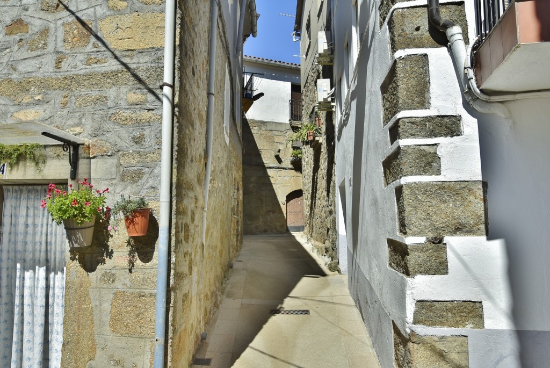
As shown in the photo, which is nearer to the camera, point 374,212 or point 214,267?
point 374,212

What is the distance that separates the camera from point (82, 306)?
238cm

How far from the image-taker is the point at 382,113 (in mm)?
2637

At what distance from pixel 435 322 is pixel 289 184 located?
1091 centimetres

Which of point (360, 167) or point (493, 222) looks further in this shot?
point (360, 167)

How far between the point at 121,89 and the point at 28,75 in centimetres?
86

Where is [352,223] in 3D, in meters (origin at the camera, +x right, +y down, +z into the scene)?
(1.08, 0.55, 4.56)

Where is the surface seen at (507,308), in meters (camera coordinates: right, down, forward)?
(1.44, 0.77, 2.01)

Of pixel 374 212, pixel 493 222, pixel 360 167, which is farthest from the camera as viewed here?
pixel 360 167

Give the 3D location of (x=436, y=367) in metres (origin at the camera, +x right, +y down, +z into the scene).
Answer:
(1.01, 1.15, 2.05)

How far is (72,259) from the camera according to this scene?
95.3 inches

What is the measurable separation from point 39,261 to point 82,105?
129 centimetres

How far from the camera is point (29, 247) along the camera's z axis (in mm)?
2605

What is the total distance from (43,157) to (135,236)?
3.32ft

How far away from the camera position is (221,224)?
5125 mm

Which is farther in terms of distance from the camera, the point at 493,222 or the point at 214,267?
the point at 214,267

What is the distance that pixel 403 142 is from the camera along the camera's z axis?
221 centimetres

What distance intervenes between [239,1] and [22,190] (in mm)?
6779

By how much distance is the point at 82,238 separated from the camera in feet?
7.41

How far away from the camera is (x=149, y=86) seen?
8.02ft

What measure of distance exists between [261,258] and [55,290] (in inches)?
204

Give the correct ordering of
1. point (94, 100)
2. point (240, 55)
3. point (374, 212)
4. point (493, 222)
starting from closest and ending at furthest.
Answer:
point (493, 222) → point (94, 100) → point (374, 212) → point (240, 55)

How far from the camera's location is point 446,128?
7.09 feet
